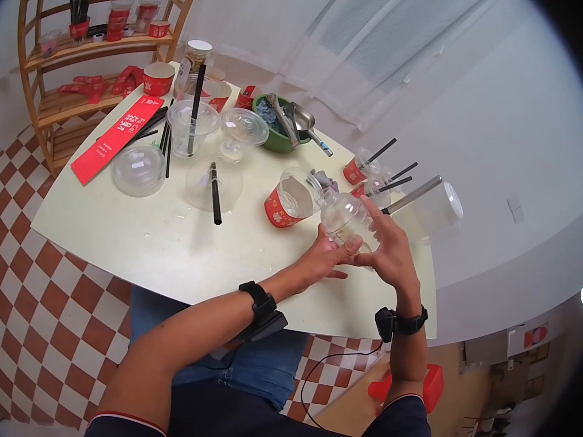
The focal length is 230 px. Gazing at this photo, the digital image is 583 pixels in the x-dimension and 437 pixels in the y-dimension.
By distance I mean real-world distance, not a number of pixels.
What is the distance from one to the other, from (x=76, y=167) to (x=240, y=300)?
1.210 feet

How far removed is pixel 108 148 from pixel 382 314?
0.58 metres

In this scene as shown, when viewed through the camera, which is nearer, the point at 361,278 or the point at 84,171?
the point at 84,171

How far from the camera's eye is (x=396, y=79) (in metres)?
1.21

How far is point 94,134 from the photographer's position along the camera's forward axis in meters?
0.28

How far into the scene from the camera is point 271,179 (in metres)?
0.50

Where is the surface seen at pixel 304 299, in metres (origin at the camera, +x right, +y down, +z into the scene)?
(0.027, 0.154, 0.409)

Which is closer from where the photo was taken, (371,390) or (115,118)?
(115,118)

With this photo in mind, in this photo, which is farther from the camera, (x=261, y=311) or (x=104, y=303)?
(x=104, y=303)

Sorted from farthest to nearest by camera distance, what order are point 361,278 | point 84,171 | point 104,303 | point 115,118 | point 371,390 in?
point 371,390, point 104,303, point 361,278, point 115,118, point 84,171

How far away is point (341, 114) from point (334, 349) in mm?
1612

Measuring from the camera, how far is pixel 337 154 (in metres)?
0.70

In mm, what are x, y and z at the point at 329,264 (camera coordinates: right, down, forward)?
(61, 73, 348)

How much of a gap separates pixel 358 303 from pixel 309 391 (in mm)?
996

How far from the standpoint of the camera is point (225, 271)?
35.6cm

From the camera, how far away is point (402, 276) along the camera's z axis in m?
0.32

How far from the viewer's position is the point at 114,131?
307mm

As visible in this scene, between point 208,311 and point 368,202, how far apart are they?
305mm

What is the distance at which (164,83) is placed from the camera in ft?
1.26

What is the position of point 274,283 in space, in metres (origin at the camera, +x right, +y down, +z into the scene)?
(-0.025, 0.096, 0.321)

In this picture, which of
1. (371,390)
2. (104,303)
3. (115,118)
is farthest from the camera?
(371,390)

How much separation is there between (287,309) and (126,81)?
119.2 centimetres

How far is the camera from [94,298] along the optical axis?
26.57 inches
